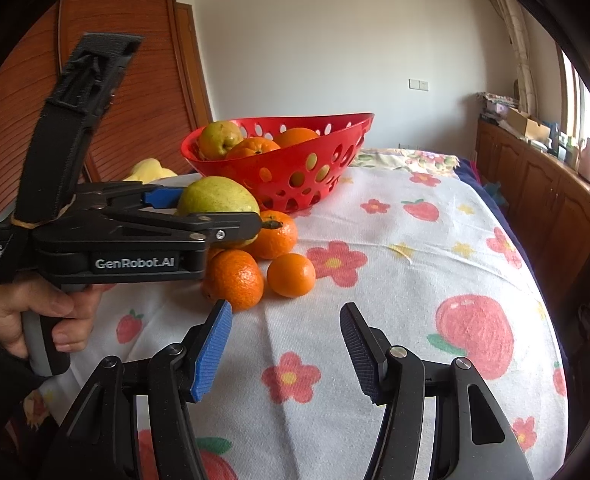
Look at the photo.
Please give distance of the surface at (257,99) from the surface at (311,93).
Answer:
507 mm.
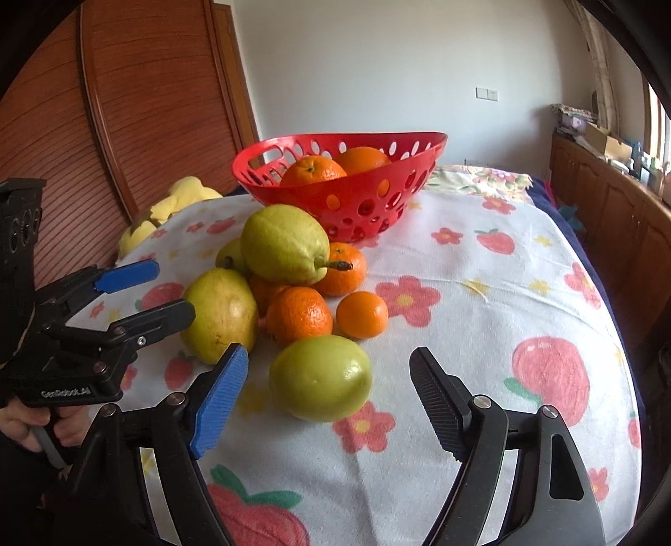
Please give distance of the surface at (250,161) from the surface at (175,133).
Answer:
824 mm.
